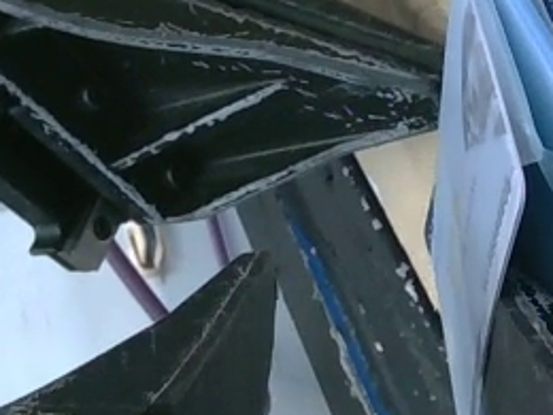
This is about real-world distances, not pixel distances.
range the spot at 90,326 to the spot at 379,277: 260 cm
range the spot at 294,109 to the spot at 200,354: 10 cm
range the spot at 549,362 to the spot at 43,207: 14 cm
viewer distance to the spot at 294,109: 19 cm
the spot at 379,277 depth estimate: 26 cm
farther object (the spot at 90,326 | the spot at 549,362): the spot at 90,326
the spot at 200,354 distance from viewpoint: 10 cm
